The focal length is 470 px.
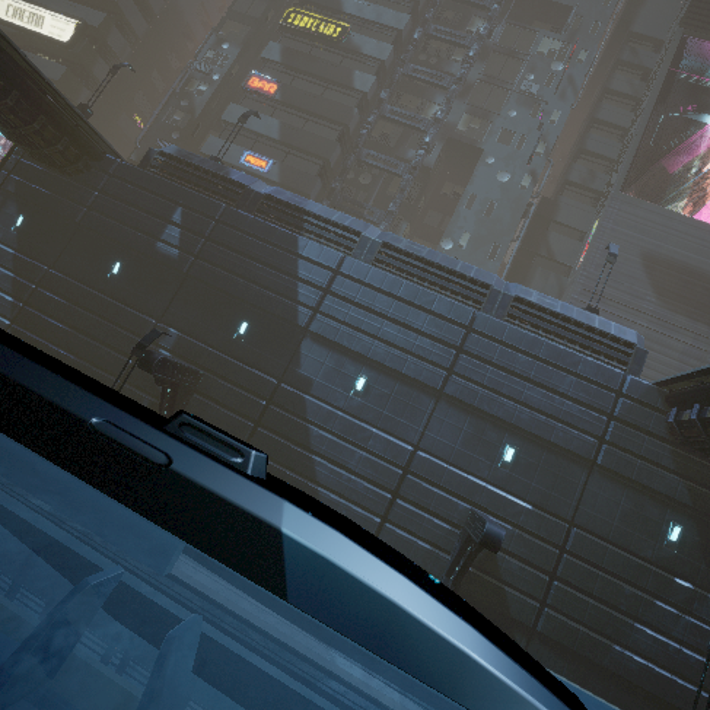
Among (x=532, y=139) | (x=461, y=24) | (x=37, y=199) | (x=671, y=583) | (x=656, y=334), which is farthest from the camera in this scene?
(x=461, y=24)

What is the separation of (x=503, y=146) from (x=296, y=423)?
89.5 ft

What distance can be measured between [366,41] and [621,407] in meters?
31.3

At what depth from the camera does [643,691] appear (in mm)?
15634

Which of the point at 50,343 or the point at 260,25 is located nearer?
the point at 50,343

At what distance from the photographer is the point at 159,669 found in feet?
7.72

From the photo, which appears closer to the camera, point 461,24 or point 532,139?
point 532,139

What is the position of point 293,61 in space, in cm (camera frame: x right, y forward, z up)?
(-454, 3359, 2189)

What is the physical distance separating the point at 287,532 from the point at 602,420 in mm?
18153

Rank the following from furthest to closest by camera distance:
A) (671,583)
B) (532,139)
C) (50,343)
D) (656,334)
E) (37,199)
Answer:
1. (532,139)
2. (656,334)
3. (37,199)
4. (50,343)
5. (671,583)

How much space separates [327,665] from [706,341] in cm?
2841

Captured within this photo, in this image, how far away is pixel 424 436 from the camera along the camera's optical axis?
1798 cm

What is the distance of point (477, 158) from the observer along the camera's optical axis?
3510cm

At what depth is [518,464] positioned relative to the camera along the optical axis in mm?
17426

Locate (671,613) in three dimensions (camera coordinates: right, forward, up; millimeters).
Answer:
(10510, 15785, -8511)

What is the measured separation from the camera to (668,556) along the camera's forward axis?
642 inches

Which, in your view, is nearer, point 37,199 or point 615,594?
point 615,594

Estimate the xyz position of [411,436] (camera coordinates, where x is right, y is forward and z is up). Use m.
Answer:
(2.20, 18.03, -3.08)

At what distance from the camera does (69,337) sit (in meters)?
20.2

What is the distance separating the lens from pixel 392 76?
33324 millimetres

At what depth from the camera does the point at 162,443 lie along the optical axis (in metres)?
1.95

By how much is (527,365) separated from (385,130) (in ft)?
82.4

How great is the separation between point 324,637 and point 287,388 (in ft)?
27.9
